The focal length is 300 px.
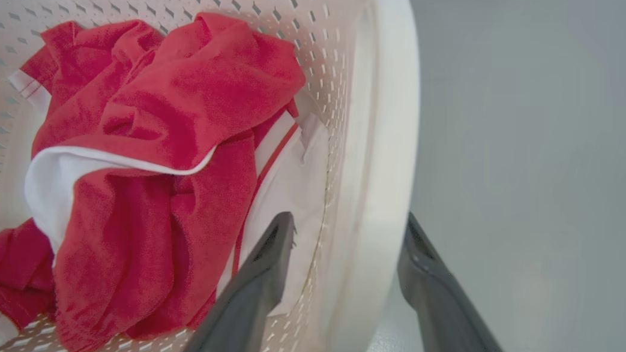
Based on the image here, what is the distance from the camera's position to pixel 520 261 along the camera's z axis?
0.213 metres

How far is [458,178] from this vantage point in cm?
22.9

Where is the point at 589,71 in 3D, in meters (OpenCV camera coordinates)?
(0.239, -0.091, 0.231)

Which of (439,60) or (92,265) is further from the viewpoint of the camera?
(439,60)

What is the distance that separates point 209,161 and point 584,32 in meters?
0.327

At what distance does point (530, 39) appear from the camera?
242 millimetres

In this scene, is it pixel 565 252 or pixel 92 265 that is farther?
pixel 565 252

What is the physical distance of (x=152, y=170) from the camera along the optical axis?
0.143m

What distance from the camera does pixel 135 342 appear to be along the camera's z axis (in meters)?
0.168

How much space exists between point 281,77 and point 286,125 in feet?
0.120

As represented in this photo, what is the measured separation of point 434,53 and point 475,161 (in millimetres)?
99

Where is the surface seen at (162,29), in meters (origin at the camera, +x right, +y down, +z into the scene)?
(-0.101, -0.099, 0.211)

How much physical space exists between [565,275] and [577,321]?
37 millimetres

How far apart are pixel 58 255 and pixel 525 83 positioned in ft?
1.101

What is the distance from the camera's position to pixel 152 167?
0.467 feet

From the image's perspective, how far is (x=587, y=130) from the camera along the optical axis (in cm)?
22.3

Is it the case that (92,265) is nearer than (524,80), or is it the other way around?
(92,265)

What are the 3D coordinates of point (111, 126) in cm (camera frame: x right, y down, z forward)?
(-10.3, -2.6, 16.0)

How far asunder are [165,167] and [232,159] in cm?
3.5

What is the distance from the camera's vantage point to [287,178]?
195 millimetres

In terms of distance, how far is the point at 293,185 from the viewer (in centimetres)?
19.6
